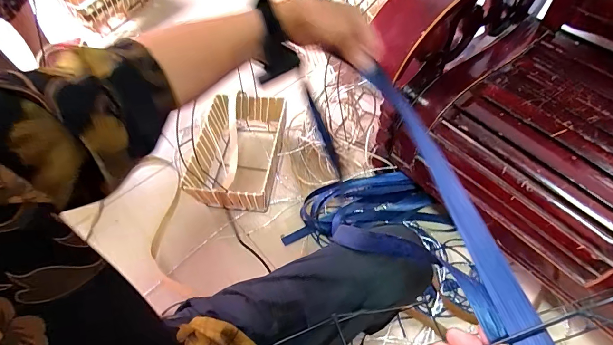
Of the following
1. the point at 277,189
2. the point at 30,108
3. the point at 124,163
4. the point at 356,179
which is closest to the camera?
the point at 30,108

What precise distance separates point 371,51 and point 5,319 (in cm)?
42.6

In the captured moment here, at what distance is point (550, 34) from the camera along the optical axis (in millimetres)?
960

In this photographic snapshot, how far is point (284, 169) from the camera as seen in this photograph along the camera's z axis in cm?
108.1

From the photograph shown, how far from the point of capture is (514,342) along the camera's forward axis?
258 mm

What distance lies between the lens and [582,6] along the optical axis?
853mm

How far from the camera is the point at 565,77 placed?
860mm

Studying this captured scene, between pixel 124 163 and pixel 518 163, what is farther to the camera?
pixel 518 163

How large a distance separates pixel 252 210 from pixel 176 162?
12.10 inches

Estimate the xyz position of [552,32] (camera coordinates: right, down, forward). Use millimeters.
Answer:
(670, -381, 958)

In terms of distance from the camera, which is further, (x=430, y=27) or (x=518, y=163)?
(x=518, y=163)

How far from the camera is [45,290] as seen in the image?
203mm

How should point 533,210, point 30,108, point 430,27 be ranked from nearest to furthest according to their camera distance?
point 30,108
point 430,27
point 533,210

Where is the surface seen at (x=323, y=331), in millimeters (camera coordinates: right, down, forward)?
(21, 197, 435)

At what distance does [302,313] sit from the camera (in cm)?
43.5

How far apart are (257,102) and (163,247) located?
1.694 ft

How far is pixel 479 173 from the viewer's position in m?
0.743

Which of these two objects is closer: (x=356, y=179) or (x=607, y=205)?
(x=607, y=205)

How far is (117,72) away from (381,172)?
2.438 ft

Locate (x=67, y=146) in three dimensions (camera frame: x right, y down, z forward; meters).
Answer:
(-0.185, -0.020, 0.272)

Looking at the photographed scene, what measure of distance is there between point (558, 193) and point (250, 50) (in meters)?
0.623

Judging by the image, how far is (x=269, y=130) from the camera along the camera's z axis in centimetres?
117.2

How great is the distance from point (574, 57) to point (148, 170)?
48.96 inches
